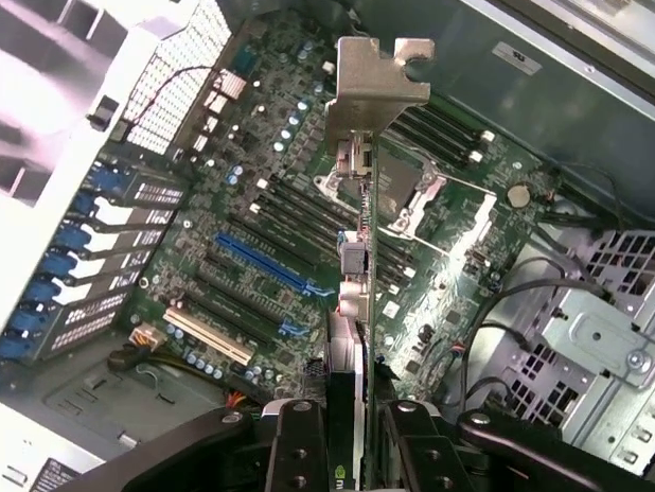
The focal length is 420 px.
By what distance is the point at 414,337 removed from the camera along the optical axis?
380 mm

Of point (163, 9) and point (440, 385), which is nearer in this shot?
point (163, 9)

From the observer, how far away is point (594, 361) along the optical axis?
30.1 centimetres

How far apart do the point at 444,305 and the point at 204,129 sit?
0.26 m

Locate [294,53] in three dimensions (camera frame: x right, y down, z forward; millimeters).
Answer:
(-29, -170, 368)

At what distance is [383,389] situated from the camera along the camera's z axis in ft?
0.42

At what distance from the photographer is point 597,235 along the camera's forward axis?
390 mm

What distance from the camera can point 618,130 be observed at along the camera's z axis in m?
0.26

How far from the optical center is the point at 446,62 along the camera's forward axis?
1.012 feet

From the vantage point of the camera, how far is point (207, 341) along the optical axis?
0.37 m

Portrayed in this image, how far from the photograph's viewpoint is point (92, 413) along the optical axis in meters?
0.27

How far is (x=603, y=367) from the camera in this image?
0.988 ft

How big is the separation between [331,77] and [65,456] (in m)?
0.33

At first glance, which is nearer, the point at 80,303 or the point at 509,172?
the point at 80,303

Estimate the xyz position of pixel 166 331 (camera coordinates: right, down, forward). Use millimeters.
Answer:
(-145, 77, 375)

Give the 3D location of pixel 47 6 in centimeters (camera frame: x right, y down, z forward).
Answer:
(-24.9, -21.3, 36.8)

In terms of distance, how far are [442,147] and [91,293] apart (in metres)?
0.31

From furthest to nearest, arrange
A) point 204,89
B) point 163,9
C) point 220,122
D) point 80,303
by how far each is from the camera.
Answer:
point 220,122 → point 204,89 → point 80,303 → point 163,9

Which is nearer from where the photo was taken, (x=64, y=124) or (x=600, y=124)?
(x=600, y=124)

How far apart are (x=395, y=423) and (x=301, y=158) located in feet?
0.97

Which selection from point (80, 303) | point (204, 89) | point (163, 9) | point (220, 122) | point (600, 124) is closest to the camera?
point (163, 9)

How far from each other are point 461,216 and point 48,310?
32.8cm

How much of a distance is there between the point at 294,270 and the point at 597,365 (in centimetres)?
24.8
